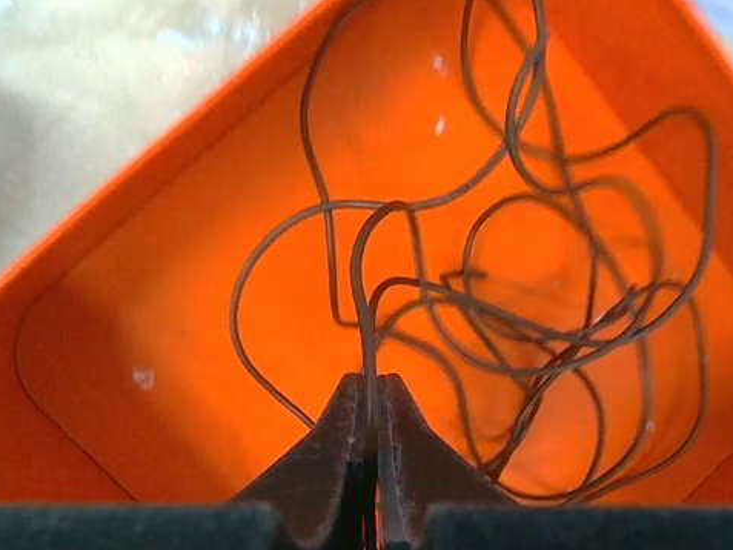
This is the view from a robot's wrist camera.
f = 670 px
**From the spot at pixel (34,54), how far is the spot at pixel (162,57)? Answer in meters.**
around 0.033 m

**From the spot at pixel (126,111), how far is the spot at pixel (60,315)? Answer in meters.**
around 0.059 m

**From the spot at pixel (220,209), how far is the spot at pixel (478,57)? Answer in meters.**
around 0.087 m

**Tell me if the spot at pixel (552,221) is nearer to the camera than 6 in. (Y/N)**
N

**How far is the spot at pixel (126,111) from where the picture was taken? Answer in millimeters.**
around 188 mm

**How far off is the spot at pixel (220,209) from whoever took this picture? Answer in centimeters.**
around 19.0 cm

